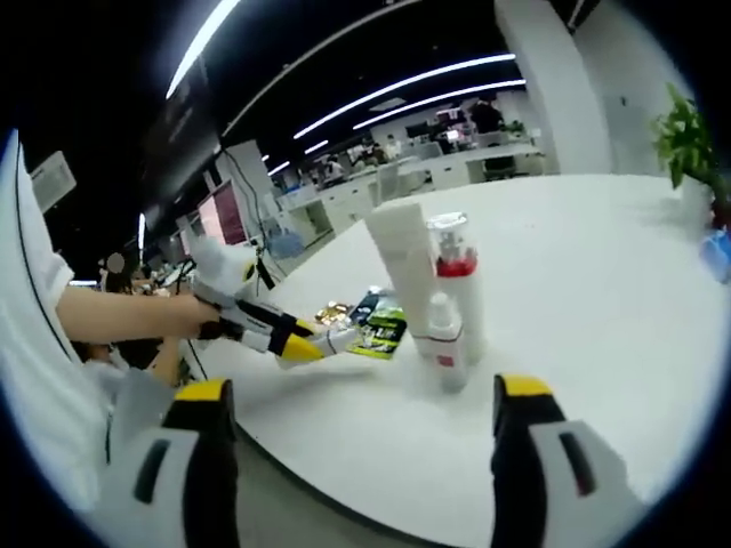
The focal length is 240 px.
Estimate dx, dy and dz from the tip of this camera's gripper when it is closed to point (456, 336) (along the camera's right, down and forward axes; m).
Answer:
(0.069, -0.001, 0.062)

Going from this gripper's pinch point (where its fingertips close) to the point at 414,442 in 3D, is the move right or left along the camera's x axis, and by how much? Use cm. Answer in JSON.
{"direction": "right", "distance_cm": 3.8}

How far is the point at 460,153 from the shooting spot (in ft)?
8.807

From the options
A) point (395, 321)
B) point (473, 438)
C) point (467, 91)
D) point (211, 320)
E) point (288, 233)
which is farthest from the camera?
point (467, 91)

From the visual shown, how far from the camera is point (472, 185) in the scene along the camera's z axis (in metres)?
0.967

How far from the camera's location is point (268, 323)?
0.989 feet

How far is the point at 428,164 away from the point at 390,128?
3.504 metres

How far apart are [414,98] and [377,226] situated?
20.021 feet

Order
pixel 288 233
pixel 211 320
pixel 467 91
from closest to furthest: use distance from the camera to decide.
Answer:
pixel 211 320
pixel 288 233
pixel 467 91

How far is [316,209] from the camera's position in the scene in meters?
3.904

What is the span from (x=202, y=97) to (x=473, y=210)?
854mm

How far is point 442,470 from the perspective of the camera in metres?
0.149

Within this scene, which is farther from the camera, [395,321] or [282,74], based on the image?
[282,74]

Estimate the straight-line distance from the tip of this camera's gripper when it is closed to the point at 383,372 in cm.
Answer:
17.6

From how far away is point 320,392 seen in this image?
29.1cm

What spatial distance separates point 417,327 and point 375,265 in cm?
33.0

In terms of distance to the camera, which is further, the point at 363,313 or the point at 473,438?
the point at 363,313

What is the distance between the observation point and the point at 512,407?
0.065m

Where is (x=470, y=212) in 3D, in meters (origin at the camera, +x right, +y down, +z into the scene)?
(0.326, -0.184, 0.664)

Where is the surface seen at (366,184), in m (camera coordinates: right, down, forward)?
(0.033, -1.037, 2.670)

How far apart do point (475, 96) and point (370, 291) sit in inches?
248.07

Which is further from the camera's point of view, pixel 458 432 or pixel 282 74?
pixel 282 74

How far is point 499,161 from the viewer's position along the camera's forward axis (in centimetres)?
264.3

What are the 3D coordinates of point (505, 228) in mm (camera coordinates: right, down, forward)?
(342, -106, 497)

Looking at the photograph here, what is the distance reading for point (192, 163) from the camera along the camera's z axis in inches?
20.49

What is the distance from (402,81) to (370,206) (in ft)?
10.473

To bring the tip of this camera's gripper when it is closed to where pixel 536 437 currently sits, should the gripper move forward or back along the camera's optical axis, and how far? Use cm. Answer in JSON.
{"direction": "back", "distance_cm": 8.3}
